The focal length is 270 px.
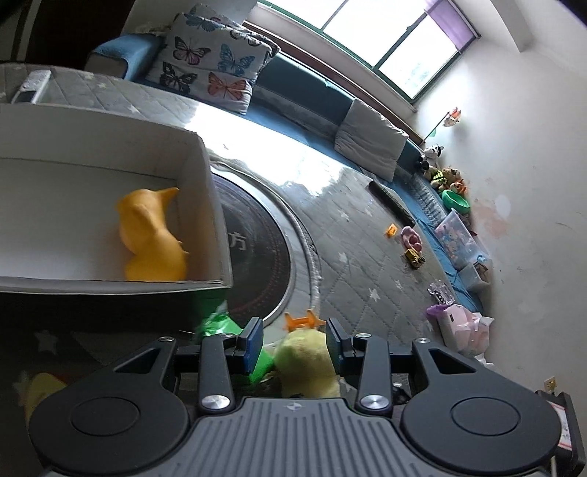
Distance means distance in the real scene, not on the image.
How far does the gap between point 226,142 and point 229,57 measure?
1.18m

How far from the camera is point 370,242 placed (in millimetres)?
474

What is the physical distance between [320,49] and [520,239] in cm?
224.7

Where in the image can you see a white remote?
(29, 88)

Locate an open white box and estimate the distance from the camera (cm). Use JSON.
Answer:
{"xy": [205, 206], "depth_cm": 21.2}

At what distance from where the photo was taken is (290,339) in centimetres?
19.3

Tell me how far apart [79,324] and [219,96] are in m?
1.43

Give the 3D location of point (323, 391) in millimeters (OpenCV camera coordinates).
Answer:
(20, 96, 179)

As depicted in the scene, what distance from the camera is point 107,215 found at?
0.682 ft

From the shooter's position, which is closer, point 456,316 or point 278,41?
point 456,316

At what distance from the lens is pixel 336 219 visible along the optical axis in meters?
0.45

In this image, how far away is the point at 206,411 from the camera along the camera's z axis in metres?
0.06

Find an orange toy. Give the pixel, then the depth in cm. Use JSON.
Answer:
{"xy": [150, 235], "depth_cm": 17.5}

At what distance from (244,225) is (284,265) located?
0.07 meters

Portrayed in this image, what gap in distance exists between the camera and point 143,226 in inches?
6.91

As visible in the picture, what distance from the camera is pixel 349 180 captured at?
607 millimetres

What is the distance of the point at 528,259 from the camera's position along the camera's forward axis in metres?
1.42

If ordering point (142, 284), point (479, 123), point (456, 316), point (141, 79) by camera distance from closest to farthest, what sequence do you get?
point (142, 284), point (456, 316), point (141, 79), point (479, 123)

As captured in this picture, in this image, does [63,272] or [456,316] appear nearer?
[63,272]

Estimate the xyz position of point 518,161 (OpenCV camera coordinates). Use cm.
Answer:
(175.8, -76.1, 151.6)
